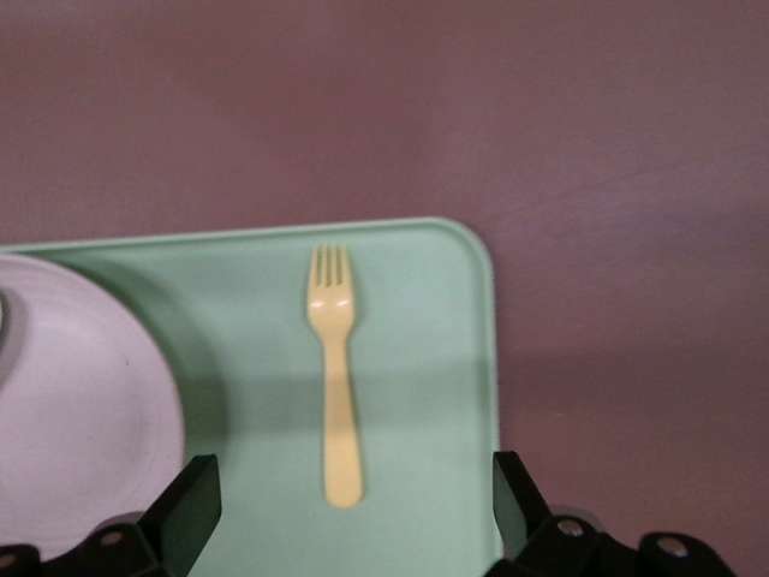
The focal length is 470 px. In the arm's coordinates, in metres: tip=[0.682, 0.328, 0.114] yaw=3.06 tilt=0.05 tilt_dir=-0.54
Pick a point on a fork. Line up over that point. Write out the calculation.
Fork: at (329, 283)
Spot straight below the gripper: (376, 374)
Gap right in the picture ≈ -0.025 m
Gap up in the picture ≈ 0.054 m
Picture right, in the arm's axes = (cos(yaw), sin(yaw)) = (cos(3.06), sin(3.06)) = (-0.997, 0.082)
Picture up, in the arm's axes = (-sin(yaw), cos(yaw)) = (-0.082, -0.997)
Move = gap right × picture right + gap up × picture up = -0.025 × (-0.997, 0.082) + 0.054 × (-0.082, -0.997) = (0.020, -0.056) m
Target = tip + move = (0.682, 0.328) + (0.020, -0.056) = (0.702, 0.272) m
Distance to move = √(0.020² + (-0.056)²) = 0.059 m
Lined up to begin with (within 0.02 m)? 0.059 ≥ 0.02, so no
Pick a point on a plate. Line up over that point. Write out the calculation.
Plate: at (91, 426)
Spot straight below the gripper: (376, 374)
Gap right in the picture ≈ -0.168 m
Gap up in the picture ≈ -0.029 m
Picture right, in the arm's axes = (cos(yaw), sin(yaw)) = (cos(3.06), sin(3.06)) = (-0.997, 0.082)
Picture up, in the arm's axes = (-sin(yaw), cos(yaw)) = (-0.082, -0.997)
Move = gap right × picture right + gap up × picture up = -0.168 × (-0.997, 0.082) + (-0.029) × (-0.082, -0.997) = (0.170, 0.015) m
Target = tip + move = (0.682, 0.328) + (0.170, 0.015) = (0.852, 0.343) m
Distance to move = √(0.170² + 0.015²) = 0.171 m
Lined up to begin with (within 0.02 m)? 0.171 ≥ 0.02, so no
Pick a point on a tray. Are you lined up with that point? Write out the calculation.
Tray: at (218, 297)
Spot straight below the gripper: (376, 374)
Gap right in the picture ≈ -0.091 m
Gap up in the picture ≈ 0.047 m
Picture right, in the arm's axes = (cos(yaw), sin(yaw)) = (cos(3.06), sin(3.06)) = (-0.997, 0.082)
Picture up, in the arm's axes = (-sin(yaw), cos(yaw)) = (-0.082, -0.997)
Move = gap right × picture right + gap up × picture up = -0.091 × (-0.997, 0.082) + 0.047 × (-0.082, -0.997) = (0.087, -0.054) m
Target = tip + move = (0.682, 0.328) + (0.087, -0.054) = (0.769, 0.274) m
Distance to move = √(0.087² + (-0.054)²) = 0.102 m
Lined up (within 0.02 m)? 0.102 ≥ 0.02, so no
